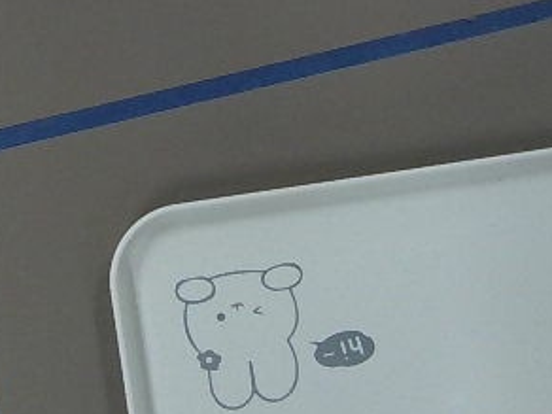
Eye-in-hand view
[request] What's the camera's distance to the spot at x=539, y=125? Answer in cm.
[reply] 43.9
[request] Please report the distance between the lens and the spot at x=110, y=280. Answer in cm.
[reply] 41.0
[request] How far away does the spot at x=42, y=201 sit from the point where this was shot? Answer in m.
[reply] 0.405
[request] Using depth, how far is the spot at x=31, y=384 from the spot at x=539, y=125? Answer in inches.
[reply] 10.7
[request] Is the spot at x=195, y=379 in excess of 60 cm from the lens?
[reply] no
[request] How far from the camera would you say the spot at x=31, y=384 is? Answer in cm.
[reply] 40.5
